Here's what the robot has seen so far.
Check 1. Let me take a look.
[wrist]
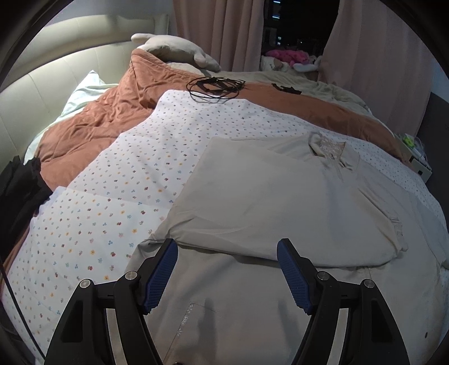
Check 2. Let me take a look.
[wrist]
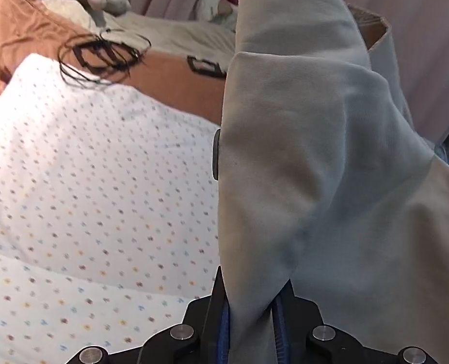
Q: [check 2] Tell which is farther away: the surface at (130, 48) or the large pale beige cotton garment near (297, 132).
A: The surface at (130, 48) sits farther back.
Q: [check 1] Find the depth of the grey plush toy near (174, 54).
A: I'd say 65.1 cm.
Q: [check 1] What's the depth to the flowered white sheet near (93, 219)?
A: I'd estimate 23.2 cm.
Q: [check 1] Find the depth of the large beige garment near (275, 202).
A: About 28.6 cm.
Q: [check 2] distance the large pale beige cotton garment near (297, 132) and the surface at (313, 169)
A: Approximately 1.3 cm.
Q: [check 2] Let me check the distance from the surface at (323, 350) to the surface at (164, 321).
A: Roughly 34.2 cm.
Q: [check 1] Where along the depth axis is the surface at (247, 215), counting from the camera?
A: 26.2 cm from the camera.
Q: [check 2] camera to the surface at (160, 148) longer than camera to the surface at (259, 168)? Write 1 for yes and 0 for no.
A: 1
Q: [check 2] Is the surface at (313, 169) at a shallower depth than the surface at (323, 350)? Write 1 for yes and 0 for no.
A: 0
